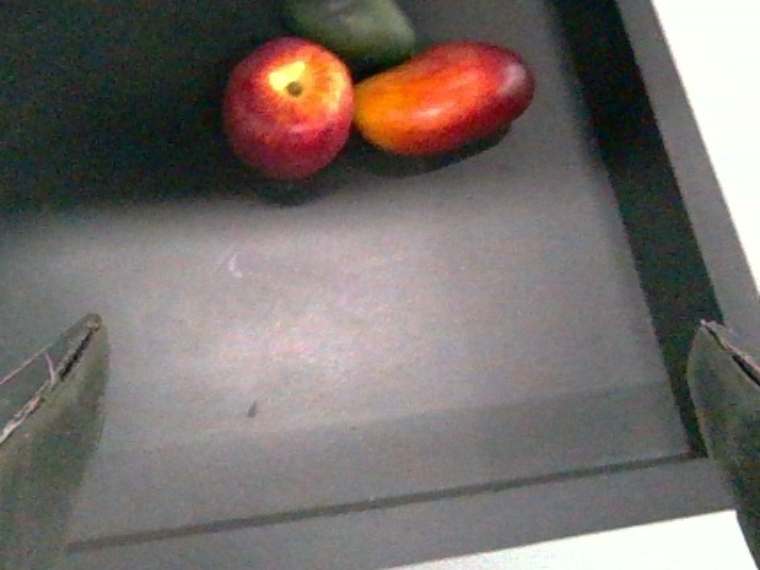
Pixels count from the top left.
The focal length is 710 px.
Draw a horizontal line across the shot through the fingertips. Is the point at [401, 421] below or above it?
The point at [401, 421] appears below the fingertips in the shot.
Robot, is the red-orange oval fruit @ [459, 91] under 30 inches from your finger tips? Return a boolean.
True
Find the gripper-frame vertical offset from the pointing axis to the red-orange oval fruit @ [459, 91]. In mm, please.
Shift 94 millimetres down.
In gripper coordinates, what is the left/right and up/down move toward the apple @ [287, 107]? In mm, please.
Move the gripper 38 millimetres to the left and 89 millimetres down.
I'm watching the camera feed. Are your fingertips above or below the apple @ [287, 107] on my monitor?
In the image, the fingertips are below the apple @ [287, 107].
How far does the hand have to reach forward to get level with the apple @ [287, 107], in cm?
Around 28.8 centimetres forward.
